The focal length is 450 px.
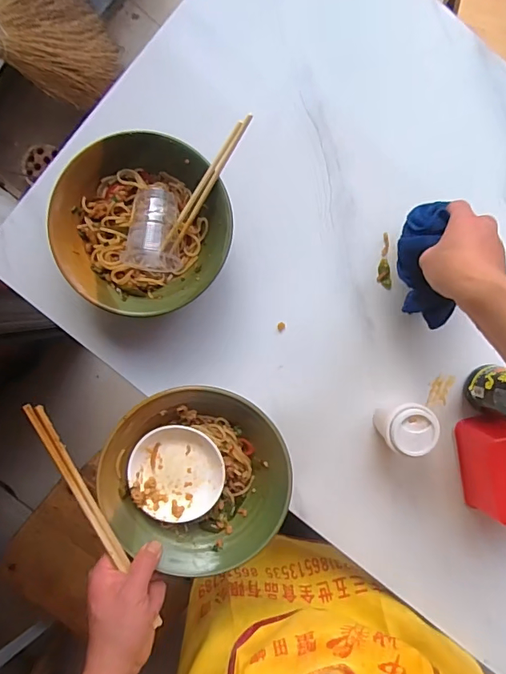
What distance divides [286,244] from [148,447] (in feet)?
0.929

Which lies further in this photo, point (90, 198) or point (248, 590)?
point (248, 590)

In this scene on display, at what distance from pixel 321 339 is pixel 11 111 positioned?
105.0cm

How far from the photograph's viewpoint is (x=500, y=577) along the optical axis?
56.8 cm

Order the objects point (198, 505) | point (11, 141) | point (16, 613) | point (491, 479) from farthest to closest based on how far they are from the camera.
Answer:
point (11, 141) → point (16, 613) → point (491, 479) → point (198, 505)

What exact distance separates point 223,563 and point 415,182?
492mm

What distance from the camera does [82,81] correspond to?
1.011 m

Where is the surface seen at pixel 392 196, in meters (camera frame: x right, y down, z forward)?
(0.172, -0.173, 0.555)

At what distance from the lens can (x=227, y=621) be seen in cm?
56.6

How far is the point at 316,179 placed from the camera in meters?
0.549

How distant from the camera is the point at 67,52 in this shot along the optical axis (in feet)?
3.188

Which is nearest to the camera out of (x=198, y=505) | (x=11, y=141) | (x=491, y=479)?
(x=198, y=505)

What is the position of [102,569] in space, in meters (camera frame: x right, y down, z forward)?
(-0.147, 0.228, 0.443)

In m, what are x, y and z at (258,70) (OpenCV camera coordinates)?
(0.006, -0.329, 0.557)

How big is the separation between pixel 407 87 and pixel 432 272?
0.265m

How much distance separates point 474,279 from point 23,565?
2.772 ft

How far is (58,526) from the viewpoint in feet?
2.674

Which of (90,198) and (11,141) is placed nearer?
(90,198)

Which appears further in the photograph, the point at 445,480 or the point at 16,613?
the point at 16,613

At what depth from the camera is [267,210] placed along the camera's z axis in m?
0.547

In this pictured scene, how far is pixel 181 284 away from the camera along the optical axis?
508 millimetres

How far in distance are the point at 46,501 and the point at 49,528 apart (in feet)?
0.156

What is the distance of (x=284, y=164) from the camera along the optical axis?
0.550m
